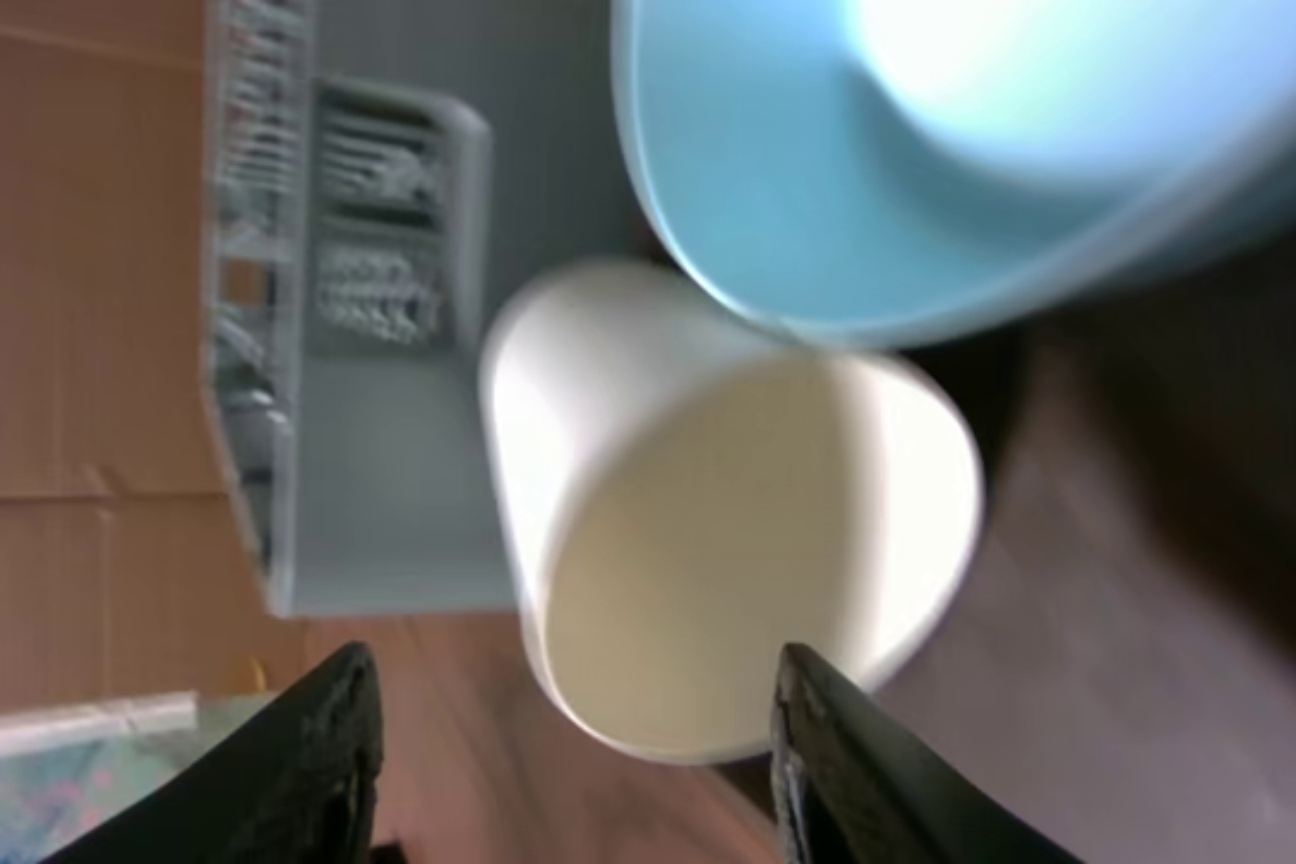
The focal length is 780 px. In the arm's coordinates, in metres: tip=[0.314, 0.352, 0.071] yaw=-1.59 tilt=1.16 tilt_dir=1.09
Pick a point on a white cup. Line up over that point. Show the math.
White cup: at (656, 526)
Spot straight below the gripper: (985, 640)
Offset right in the picture ≈ -0.011 m
Offset up in the picture ≈ 0.021 m
Picture right, in the arm's axes = (cos(yaw), sin(yaw)) = (cos(-1.59), sin(-1.59)) = (-0.019, -1.000)
Picture up, in the arm's axes = (-sin(yaw), cos(yaw)) = (1.000, -0.019)
Move = offset right × picture right + offset up × picture up = -0.011 × (-0.019, -1.000) + 0.021 × (1.000, -0.019) = (0.021, 0.011) m
Target = tip + move = (0.314, 0.352) + (0.021, 0.011) = (0.335, 0.363) m
Length of the move = √(0.021² + 0.011²) = 0.024 m
Lined up before the move (within 0.02 m)? 0.024 ≥ 0.02, so no
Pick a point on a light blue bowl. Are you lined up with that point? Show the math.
Light blue bowl: at (858, 243)
Spot straight below the gripper: (985, 640)
Offset right in the picture ≈ -0.005 m
Offset up in the picture ≈ 0.065 m
Picture right, in the arm's axes = (cos(yaw), sin(yaw)) = (cos(-1.59), sin(-1.59)) = (-0.019, -1.000)
Picture up, in the arm's axes = (-sin(yaw), cos(yaw)) = (1.000, -0.019)
Move = offset right × picture right + offset up × picture up = -0.005 × (-0.019, -1.000) + 0.065 × (1.000, -0.019) = (0.065, 0.004) m
Target = tip + move = (0.314, 0.352) + (0.065, 0.004) = (0.379, 0.356) m
Length of the move = √(0.065² + 0.004²) = 0.065 m
Lined up (within 0.02 m)? 0.065 ≥ 0.02, so no
